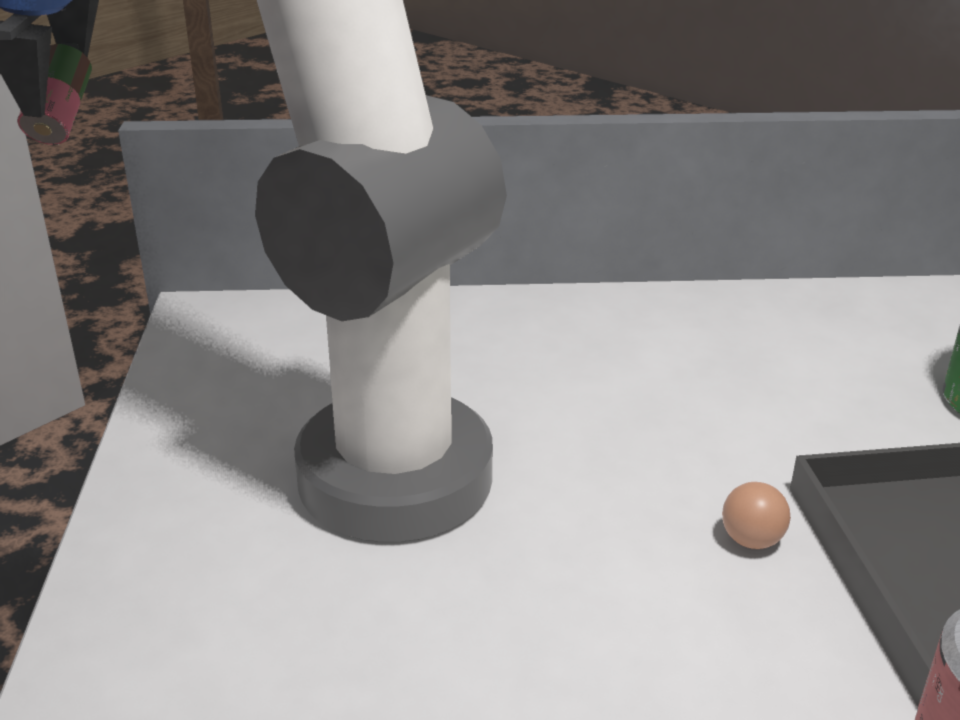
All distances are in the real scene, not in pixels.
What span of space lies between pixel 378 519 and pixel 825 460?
0.932 ft

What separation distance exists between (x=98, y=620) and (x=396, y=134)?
12.34 inches

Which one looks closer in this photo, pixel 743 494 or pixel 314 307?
pixel 314 307

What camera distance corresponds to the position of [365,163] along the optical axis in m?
0.560

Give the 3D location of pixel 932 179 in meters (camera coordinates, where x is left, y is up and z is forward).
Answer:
(-0.376, 0.150, 0.923)

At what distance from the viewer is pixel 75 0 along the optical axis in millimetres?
749

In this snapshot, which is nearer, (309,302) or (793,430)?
(309,302)

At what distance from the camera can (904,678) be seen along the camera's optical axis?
579mm

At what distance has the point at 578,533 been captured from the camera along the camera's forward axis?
2.229 ft

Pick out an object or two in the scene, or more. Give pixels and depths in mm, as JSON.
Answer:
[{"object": "ball", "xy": [756, 515], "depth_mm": 645}]

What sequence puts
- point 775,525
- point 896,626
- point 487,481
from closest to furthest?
point 896,626, point 775,525, point 487,481

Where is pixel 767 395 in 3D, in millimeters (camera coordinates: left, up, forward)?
(-210, -26, 810)

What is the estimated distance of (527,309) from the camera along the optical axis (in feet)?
3.006

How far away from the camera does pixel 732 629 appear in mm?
612

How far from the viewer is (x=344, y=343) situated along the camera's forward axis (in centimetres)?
63.3

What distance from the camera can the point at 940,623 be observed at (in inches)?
24.13

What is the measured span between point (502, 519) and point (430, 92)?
10.380 feet

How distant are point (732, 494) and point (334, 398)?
0.245 metres
